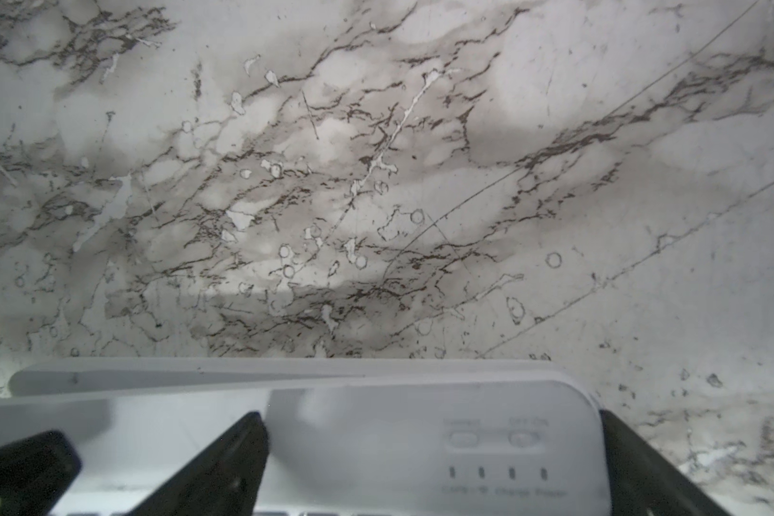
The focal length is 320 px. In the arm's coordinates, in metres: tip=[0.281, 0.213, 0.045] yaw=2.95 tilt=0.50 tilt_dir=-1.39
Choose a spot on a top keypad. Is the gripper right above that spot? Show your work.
Top keypad: pixel (426, 447)
Where the gripper would land: (429, 437)
Gap right in the picture: about 0.001 m
Gap up in the picture: about 0.003 m
Picture right, in the arm's axes = (cos(yaw), sin(yaw)) = (cos(2.95), sin(2.95)) = (-0.982, 0.190)
Picture up, in the arm's axes = (-sin(yaw), cos(yaw)) = (-0.190, -0.982)
Move = gap right * picture right + gap up * picture up = 0.001 * (-0.982, 0.190) + 0.003 * (-0.190, -0.982) = (-0.002, -0.003) m
Target = tip + move = (0.281, 0.213) + (-0.002, -0.003) = (0.279, 0.210) m
Distance to move = sqrt((-0.002)^2 + (-0.003)^2) = 0.004 m
Lined up (within 0.02 m)? 0.004 < 0.02, so yes
